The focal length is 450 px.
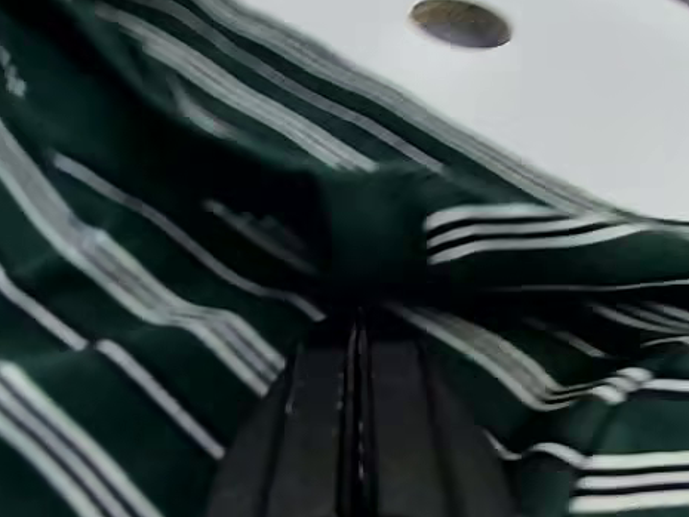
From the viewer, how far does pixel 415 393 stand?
6.4 cm

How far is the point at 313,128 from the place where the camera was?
14.9 centimetres

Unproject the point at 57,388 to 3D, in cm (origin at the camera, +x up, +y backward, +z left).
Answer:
(-2.6, -9.2, 5.6)

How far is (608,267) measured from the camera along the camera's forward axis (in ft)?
0.275

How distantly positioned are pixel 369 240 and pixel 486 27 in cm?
20.5

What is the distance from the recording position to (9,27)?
127 millimetres

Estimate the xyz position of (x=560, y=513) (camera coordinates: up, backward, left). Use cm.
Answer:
(-4.3, -7.3, -3.7)

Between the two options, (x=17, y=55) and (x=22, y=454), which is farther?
(x=17, y=55)

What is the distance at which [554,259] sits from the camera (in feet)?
0.278

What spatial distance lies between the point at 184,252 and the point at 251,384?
0.036 metres

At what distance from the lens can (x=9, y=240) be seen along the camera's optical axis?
4.35 inches

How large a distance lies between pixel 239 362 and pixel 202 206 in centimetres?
3.8

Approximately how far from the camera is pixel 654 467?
3.05 inches

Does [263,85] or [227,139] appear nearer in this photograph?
[227,139]

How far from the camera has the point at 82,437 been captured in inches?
3.44

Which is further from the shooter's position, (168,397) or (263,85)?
(263,85)

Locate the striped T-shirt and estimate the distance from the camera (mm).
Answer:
(128, 193), 112 mm
